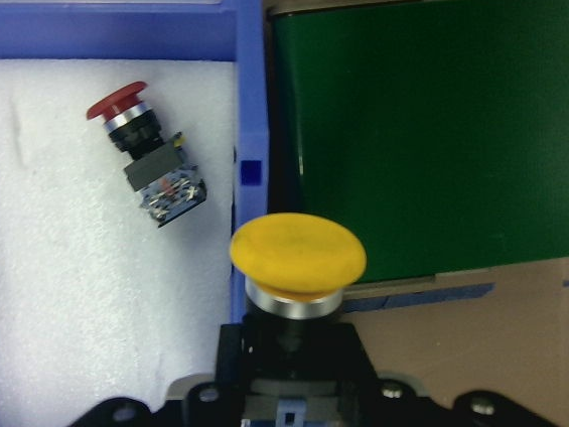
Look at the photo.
What's the actual width across the yellow button, in centimetres? Just the number.
3.7

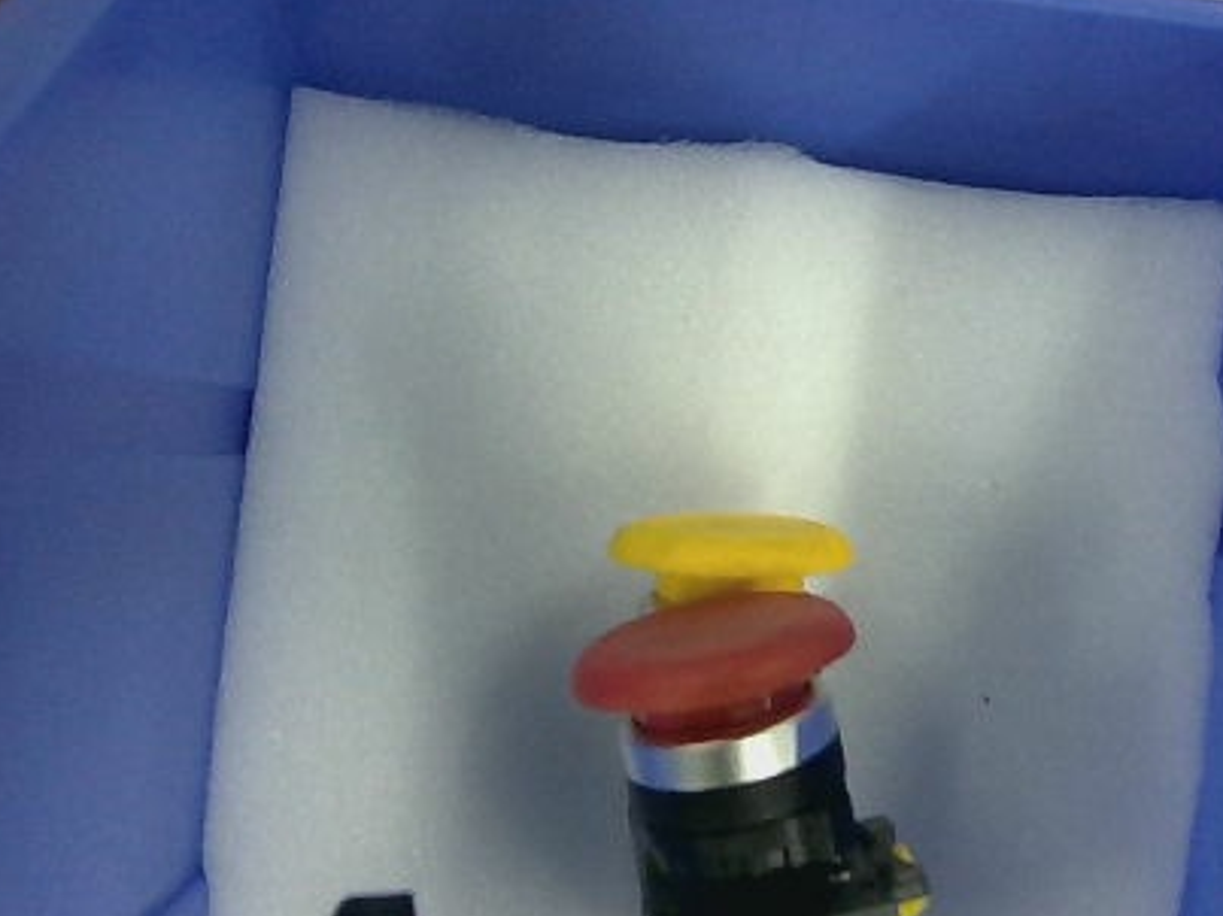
What's the actual width across the red button, in centimetres? Just the number.
2.0

